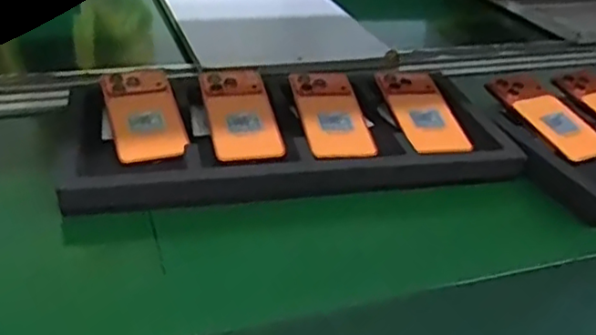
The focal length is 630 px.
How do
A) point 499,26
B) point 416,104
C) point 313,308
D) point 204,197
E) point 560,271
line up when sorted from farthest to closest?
point 499,26
point 416,104
point 313,308
point 204,197
point 560,271

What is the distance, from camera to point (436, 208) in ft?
2.153

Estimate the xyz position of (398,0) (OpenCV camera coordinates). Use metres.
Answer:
(0.191, -0.318, 1.200)

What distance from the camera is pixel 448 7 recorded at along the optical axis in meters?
1.152

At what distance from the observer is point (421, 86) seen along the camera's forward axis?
2.522 ft

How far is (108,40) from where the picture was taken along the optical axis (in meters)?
1.561

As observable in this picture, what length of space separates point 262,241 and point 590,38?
0.649 metres

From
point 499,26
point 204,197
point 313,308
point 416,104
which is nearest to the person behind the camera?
point 204,197

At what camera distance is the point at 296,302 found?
2.145 ft

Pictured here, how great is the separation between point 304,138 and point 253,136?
55 mm

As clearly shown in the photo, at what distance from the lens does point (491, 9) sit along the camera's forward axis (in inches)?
43.25

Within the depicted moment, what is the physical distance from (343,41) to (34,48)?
0.886 meters

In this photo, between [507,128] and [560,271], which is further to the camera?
[507,128]

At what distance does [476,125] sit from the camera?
71.7 cm

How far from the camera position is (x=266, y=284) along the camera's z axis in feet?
2.115

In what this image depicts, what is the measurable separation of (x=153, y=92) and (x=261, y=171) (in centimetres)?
18.0

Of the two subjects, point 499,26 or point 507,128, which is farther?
point 499,26

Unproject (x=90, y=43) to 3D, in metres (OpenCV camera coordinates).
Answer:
(-0.505, -0.303, 1.539)

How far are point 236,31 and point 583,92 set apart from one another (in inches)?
20.37

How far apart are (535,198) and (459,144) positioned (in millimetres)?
104

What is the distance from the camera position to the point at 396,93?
2.484ft

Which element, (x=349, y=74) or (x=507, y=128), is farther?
(x=349, y=74)

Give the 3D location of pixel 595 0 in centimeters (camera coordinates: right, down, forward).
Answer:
(43.4, -24.4, 92.0)
